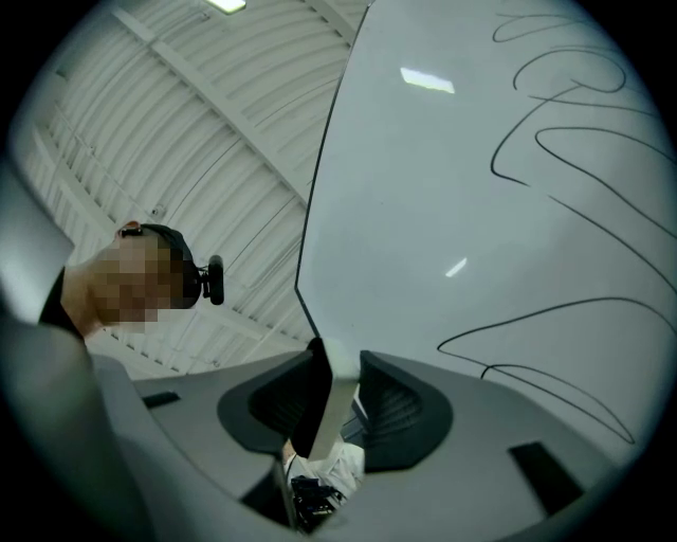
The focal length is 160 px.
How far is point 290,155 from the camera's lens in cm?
128.3

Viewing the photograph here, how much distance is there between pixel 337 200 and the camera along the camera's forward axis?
10.99 inches

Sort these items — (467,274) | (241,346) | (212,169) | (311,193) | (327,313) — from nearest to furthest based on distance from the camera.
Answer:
(467,274)
(327,313)
(311,193)
(212,169)
(241,346)

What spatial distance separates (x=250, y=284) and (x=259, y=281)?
11.1 centimetres

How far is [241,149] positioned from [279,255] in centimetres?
109.8

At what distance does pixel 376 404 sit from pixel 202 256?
182.9 cm

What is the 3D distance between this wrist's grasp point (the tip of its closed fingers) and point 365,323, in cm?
10.4

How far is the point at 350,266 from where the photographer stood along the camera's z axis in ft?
0.773

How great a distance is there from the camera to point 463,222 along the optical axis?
0.100 m

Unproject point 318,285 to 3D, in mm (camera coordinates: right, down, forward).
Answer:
(-41, 33, 344)

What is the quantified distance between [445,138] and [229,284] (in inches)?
75.43

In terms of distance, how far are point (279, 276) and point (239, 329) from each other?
766 millimetres

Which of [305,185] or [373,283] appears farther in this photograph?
[305,185]

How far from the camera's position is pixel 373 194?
0.631 feet

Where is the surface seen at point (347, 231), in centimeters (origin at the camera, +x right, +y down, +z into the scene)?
(1.5, -6.2, 24.8)

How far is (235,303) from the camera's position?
5.326 ft

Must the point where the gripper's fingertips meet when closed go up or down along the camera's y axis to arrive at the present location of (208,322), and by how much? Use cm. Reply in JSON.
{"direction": "down", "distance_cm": 56.1}

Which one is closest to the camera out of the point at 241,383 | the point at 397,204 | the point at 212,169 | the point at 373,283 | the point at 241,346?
the point at 241,383

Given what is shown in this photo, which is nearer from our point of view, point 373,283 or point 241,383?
point 241,383

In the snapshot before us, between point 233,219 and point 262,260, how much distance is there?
1.682 ft

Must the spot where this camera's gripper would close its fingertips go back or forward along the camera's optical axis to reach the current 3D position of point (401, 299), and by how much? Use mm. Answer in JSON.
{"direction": "forward", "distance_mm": 46}

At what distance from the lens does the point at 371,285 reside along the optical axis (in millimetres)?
193

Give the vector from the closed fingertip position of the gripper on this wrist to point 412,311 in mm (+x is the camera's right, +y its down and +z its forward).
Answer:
(77, -13, 34)

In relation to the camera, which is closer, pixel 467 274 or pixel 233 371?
pixel 233 371

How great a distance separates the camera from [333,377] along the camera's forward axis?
3.46 inches

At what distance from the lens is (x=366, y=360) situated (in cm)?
8.9

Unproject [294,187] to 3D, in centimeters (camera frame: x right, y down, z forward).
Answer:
(-37.6, -71.6, 126.9)
